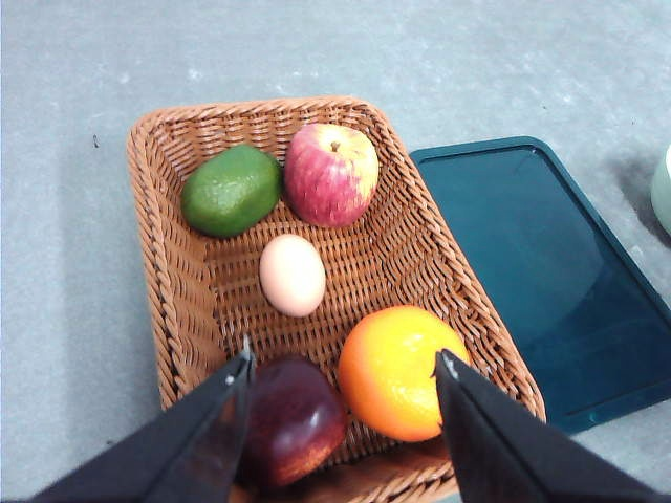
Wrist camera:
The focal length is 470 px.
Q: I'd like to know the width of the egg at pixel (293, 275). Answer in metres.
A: 0.043 m.
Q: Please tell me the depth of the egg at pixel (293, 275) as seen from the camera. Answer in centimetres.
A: 30.8 cm.
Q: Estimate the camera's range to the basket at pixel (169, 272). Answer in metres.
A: 0.280 m.
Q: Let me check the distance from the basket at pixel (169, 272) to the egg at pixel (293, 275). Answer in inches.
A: 2.9 in.
